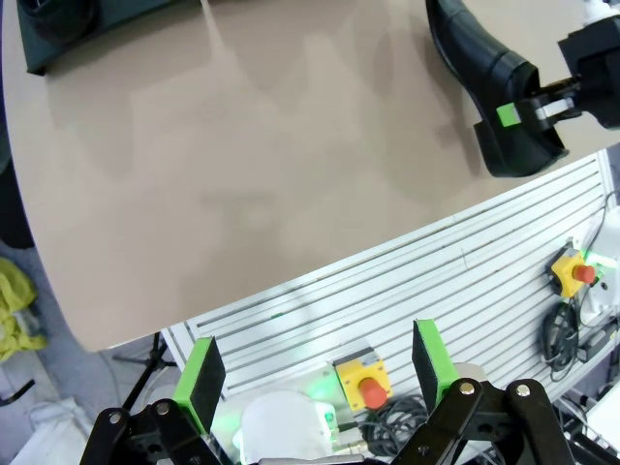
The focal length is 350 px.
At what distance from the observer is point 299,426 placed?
1.549ft

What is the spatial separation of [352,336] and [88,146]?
0.491 meters

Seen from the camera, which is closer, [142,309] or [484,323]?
[142,309]

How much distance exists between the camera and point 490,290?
2.040ft

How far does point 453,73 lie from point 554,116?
6.38 inches

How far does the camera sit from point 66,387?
1.211 m

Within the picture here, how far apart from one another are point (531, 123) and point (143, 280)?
43.8 centimetres

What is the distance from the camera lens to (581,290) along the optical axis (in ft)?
2.124

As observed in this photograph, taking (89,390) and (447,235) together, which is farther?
(89,390)

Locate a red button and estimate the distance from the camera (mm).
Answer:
(375, 396), 490 mm

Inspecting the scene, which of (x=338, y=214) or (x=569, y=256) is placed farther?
(x=569, y=256)

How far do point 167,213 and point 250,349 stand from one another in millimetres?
282

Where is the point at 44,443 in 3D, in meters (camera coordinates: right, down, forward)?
(-1.185, 0.896, 1.009)

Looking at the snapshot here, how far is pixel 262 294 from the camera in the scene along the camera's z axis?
21.65 inches

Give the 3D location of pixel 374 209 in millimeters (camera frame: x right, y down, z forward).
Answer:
(71, -34, 419)

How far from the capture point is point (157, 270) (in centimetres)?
38.1

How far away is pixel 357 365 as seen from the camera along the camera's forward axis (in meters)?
0.539

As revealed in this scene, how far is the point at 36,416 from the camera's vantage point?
116.2 centimetres
